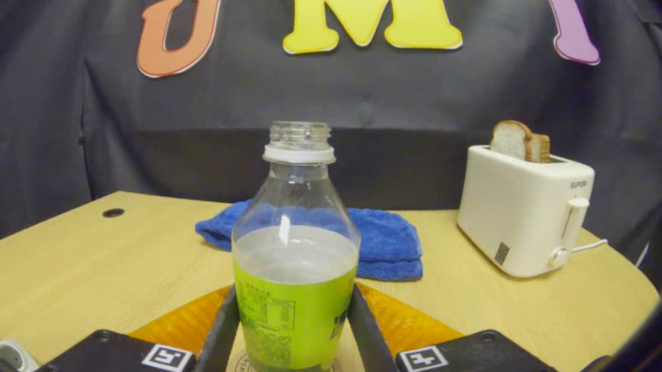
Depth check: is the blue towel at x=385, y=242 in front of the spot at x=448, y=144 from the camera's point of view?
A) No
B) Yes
B
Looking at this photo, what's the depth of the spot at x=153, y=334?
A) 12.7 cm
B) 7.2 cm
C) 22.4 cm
B
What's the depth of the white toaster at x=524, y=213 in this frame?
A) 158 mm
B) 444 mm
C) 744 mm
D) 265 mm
D
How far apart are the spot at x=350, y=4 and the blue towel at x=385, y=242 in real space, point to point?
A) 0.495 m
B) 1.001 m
A
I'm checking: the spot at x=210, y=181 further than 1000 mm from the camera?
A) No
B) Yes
A
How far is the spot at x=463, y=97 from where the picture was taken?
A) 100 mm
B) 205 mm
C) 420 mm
C
